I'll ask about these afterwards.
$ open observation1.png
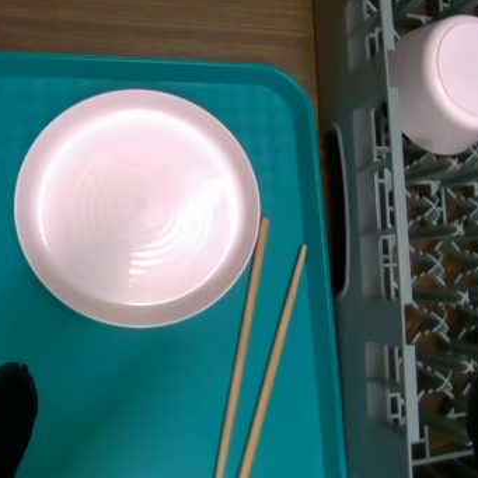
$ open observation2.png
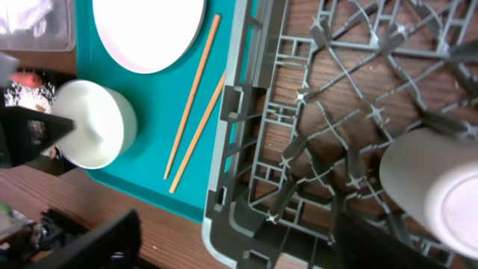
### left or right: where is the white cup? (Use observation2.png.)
Left.

